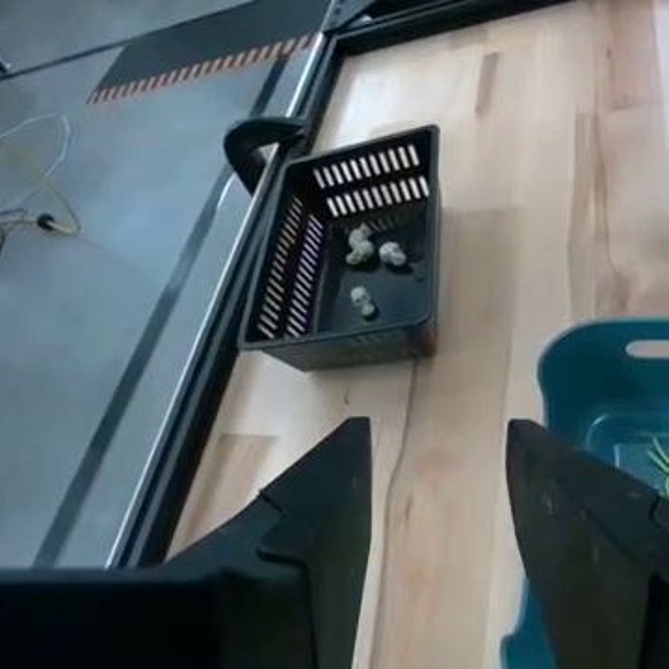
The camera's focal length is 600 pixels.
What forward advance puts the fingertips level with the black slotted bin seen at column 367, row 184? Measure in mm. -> 328 mm.
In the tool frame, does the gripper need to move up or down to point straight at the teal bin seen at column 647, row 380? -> It's down in the gripper's frame.
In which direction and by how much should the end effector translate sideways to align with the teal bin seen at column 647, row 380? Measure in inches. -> About 4.2 in to the right, I think.
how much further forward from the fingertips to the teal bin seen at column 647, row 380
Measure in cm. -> Something like 15.0 cm.
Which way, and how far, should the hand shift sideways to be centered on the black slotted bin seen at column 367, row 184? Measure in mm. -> Roughly 25 mm to the left.
